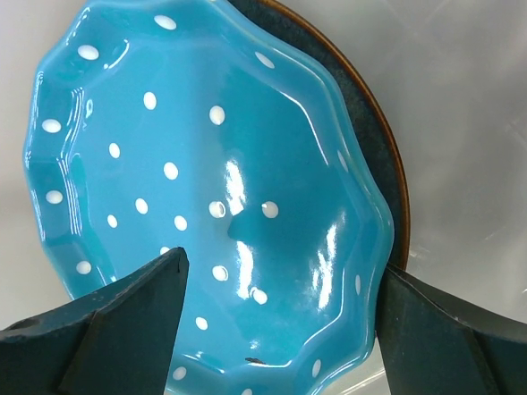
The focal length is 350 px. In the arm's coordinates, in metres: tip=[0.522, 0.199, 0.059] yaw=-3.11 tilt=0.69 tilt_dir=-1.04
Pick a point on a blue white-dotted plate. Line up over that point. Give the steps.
Blue white-dotted plate: at (186, 130)
Going straight down, the gripper lands at: (279, 256)
Offset right in the picture ≈ -0.046 m
Offset up in the picture ≈ 0.055 m
Picture right, in the arm's axes = (cos(yaw), sin(yaw)) = (cos(-3.11), sin(-3.11)) = (-1.000, -0.032)
Picture up, in the arm's axes = (-sin(yaw), cos(yaw)) = (0.032, -1.000)
Move = offset right × picture right + offset up × picture up = -0.046 × (-1.000, -0.032) + 0.055 × (0.032, -1.000) = (0.048, -0.054) m
Goal = tip + move = (0.522, 0.199) + (0.048, -0.054) = (0.570, 0.145) m
Distance to move = √(0.048² + (-0.054)²) = 0.072 m
Lined up before the move (within 0.02 m)? 0.072 ≥ 0.02, so no
